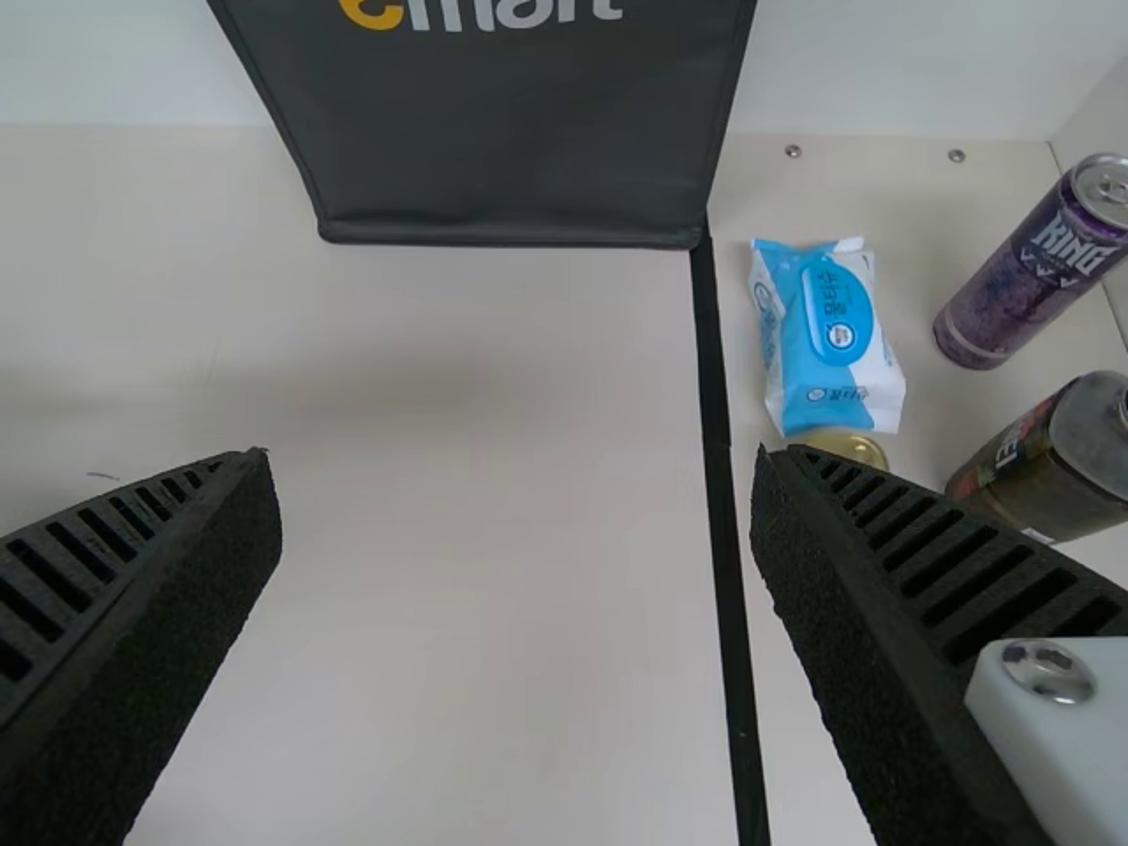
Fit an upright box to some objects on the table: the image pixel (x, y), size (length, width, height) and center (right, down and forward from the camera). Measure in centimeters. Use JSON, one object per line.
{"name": "blue wet wipes pack", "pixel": [827, 356], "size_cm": [13.8, 8.6, 6.0], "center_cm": [17.5, -6.1, 47.7]}

